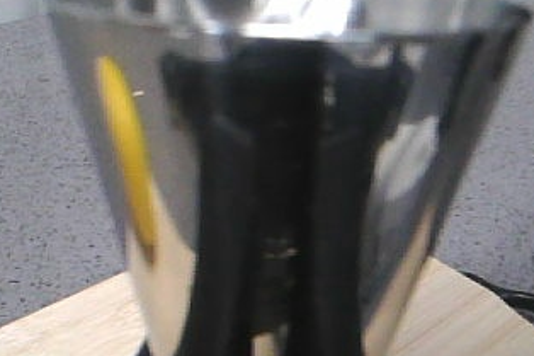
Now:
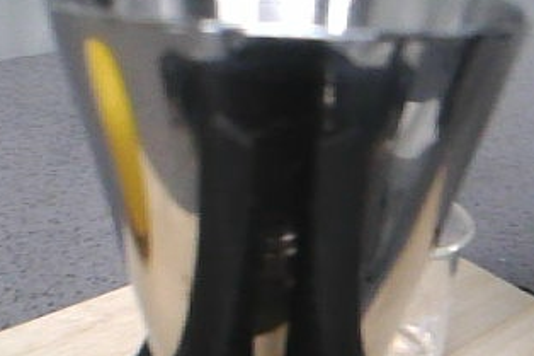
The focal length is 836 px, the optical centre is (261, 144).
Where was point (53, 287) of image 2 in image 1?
out of view
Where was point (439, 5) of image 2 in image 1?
moved
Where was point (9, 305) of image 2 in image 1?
out of view
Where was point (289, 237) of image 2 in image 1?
moved
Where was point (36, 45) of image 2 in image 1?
out of view
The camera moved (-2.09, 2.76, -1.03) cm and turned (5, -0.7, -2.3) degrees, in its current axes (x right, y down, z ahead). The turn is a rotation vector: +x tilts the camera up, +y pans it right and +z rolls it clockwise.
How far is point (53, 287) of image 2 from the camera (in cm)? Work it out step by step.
In image 1: out of view, so can't triangulate
Estimated depth ≈ 34.7 cm
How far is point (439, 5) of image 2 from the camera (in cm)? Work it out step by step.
In image 1: it moved, so can't triangulate
Estimated depth ≈ 11.2 cm
